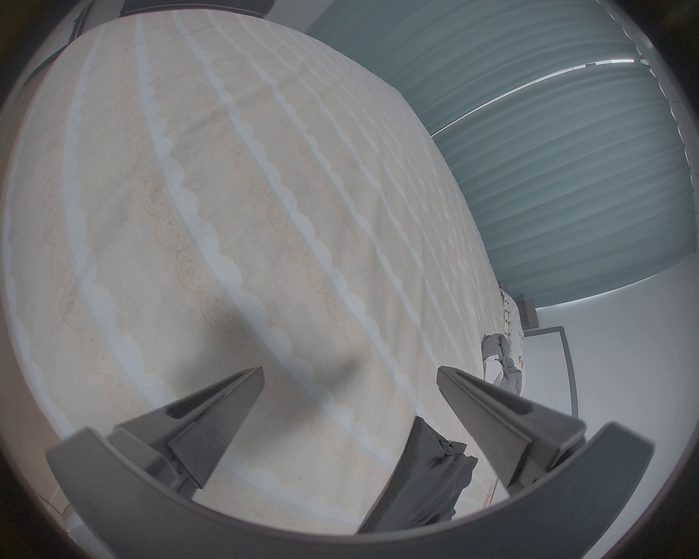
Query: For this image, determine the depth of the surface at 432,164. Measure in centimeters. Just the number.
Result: 58.8
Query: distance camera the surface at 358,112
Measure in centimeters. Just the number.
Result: 30.1
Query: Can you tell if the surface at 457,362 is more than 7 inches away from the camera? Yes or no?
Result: Yes
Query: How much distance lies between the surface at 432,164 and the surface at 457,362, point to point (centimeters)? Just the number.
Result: 64.6
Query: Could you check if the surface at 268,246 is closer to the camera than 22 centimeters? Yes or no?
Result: Yes
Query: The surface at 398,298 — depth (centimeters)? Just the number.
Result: 22.7
